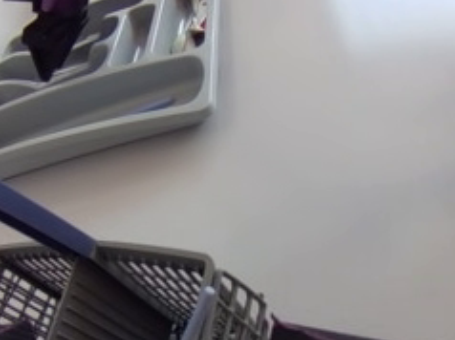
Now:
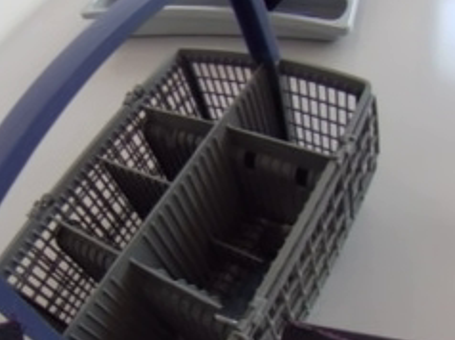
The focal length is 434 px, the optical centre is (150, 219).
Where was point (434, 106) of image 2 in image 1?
[338, 170]
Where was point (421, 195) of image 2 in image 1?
[345, 309]
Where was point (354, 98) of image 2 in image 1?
[202, 272]
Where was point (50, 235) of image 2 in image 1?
out of view
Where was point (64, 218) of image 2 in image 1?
out of view
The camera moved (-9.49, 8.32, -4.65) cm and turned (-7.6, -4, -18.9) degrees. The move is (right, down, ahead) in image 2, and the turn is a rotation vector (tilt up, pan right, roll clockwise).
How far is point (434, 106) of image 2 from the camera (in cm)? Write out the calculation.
Match in image 1: (338, 170)
Lens distortion: too large to triangulate
Depth ≈ 33.4 cm
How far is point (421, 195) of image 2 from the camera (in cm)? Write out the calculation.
Match in image 1: (345, 309)
Lens distortion: too large to triangulate
Depth ≈ 29.6 cm
